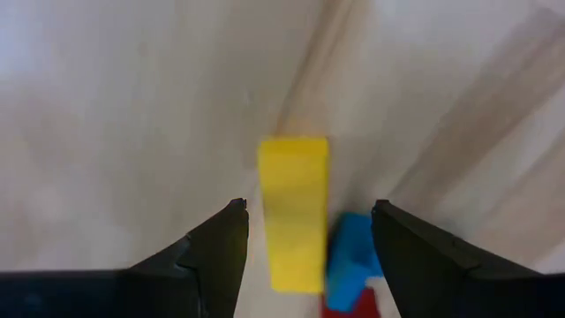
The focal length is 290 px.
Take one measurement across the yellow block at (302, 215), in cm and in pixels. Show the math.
Physical size ≈ 2.4 cm
Opposite edges: (265, 215), (326, 215)
Size in pixels = 326 − 265 = 61 px
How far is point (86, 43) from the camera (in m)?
0.100
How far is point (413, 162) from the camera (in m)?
0.116
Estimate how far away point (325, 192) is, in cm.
10.7
